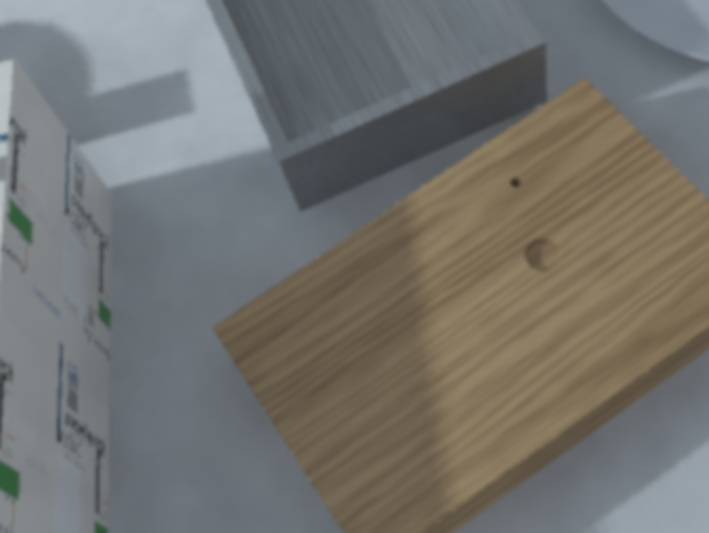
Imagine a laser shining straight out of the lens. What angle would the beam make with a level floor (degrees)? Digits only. 64
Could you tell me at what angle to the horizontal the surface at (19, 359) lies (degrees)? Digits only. 90
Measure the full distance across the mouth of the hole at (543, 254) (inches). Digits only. 0.6
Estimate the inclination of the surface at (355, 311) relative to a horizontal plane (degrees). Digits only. 0
